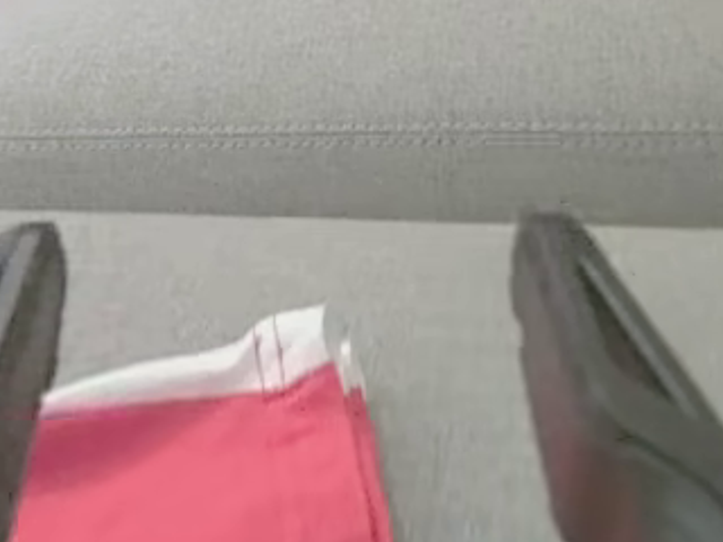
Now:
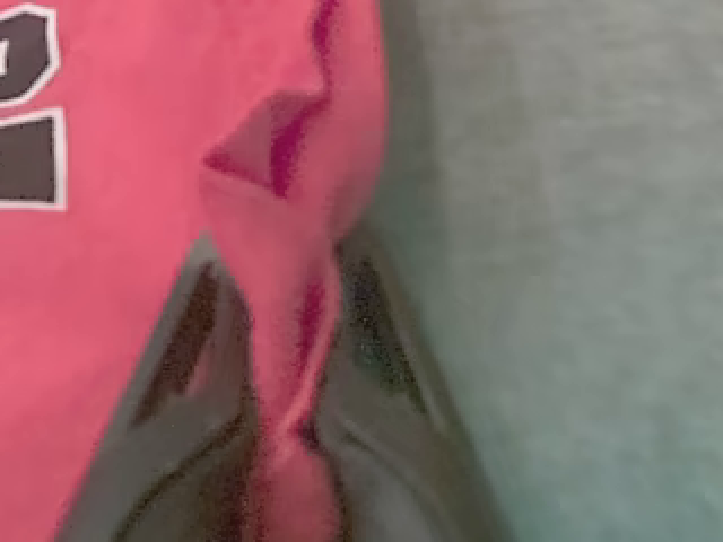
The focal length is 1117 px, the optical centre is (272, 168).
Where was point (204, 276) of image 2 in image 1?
out of view
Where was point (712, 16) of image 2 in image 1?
out of view
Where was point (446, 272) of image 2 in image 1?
out of view
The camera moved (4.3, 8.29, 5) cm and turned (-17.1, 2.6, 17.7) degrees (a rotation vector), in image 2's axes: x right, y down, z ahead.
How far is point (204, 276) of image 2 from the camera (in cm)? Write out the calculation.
In image 1: out of view, so can't triangulate
Depth by eye ≈ 9.4 cm
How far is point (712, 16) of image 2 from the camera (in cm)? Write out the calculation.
In image 1: out of view, so can't triangulate
Depth by eye ≈ 10.6 cm
